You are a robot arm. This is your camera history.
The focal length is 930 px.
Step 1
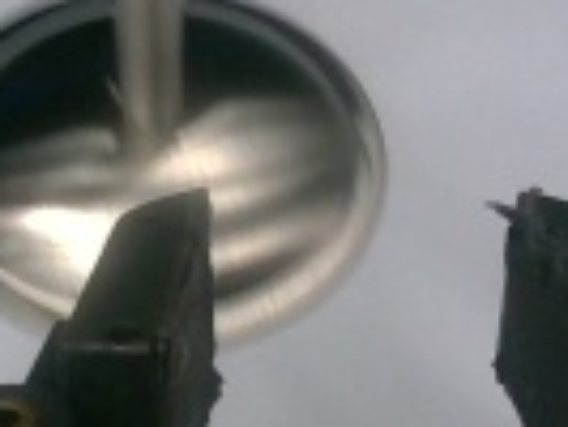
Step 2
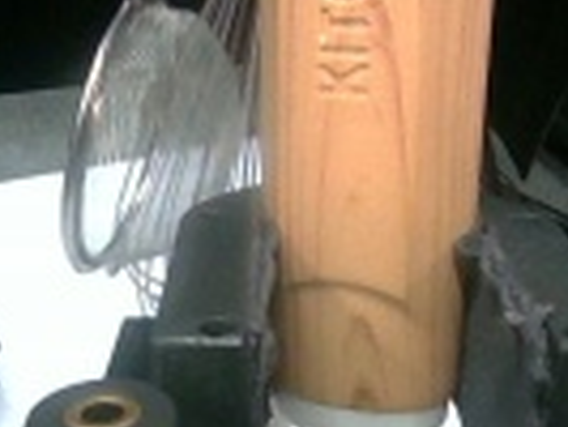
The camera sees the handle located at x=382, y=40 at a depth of 91 millimeters.
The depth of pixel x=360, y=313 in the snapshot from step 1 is 270 millimeters.
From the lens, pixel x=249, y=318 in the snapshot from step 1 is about 261 millimeters away.
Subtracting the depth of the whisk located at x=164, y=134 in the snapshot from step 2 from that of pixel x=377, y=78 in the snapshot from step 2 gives -112 millimeters.
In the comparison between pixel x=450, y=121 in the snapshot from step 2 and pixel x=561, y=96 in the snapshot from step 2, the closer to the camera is pixel x=450, y=121 in the snapshot from step 2.
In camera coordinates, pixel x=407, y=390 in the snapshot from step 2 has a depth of 98 millimeters.
